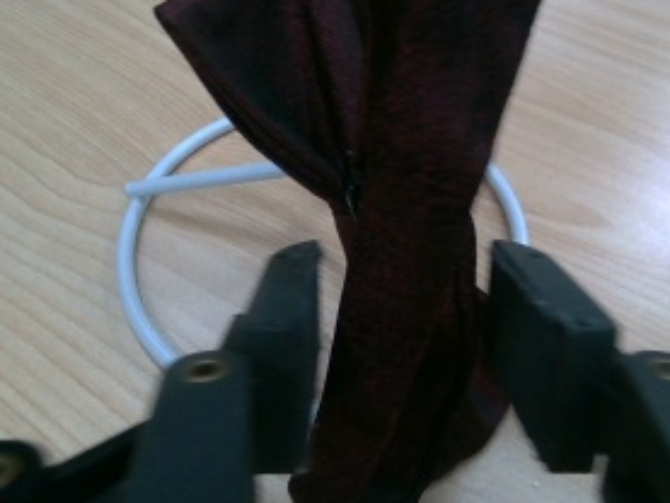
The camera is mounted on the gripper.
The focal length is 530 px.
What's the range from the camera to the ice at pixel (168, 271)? I can't see the ice here.
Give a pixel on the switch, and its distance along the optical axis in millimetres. I don't see any switch in this image.
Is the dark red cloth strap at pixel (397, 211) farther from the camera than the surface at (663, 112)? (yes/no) No.
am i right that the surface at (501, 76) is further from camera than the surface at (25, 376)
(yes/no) No.
